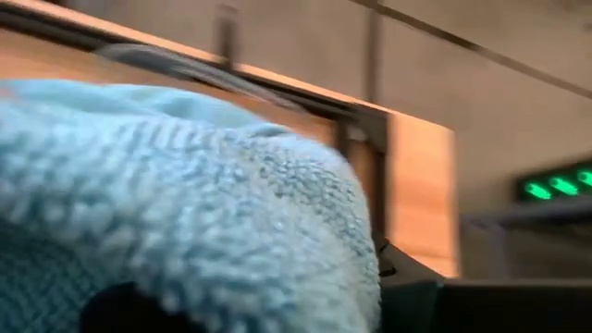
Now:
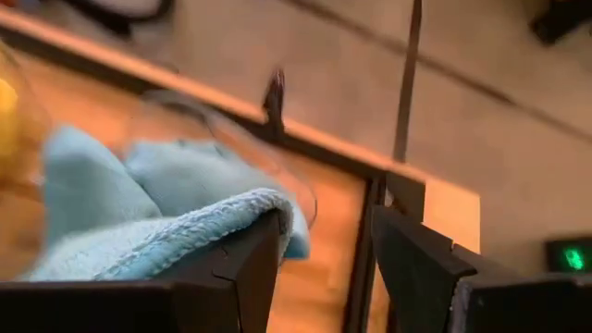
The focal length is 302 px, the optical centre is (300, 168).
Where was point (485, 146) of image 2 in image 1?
[451, 93]
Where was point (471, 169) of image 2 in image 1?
[439, 117]
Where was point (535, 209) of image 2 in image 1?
[499, 149]
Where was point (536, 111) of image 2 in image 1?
[497, 54]
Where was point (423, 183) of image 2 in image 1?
[389, 116]
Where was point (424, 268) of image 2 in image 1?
on the gripper
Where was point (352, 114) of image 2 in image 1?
[318, 71]
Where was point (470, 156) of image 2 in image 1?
[437, 104]
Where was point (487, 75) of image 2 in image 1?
[449, 21]
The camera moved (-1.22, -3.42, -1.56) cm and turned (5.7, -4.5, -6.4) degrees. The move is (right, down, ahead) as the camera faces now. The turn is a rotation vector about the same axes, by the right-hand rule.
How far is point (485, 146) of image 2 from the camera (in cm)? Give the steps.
Match in image 1: (451, 93)
Lens distortion: small
Corrected for the turn = (451, 93) rotated by (-5.7, 4.5, 6.4) degrees = (485, 141)
Disparity in y = 141 − 146 = -5 px, too small to triangulate
Depth by eye ≈ 181.5 cm
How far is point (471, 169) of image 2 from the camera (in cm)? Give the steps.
Match in image 1: (439, 117)
Lens distortion: small
Corrected for the turn = (439, 117) rotated by (-5.7, 4.5, 6.4) degrees = (471, 164)
Disparity in y = 164 − 169 = -5 px, too small to triangulate
Depth by eye ≈ 171.2 cm
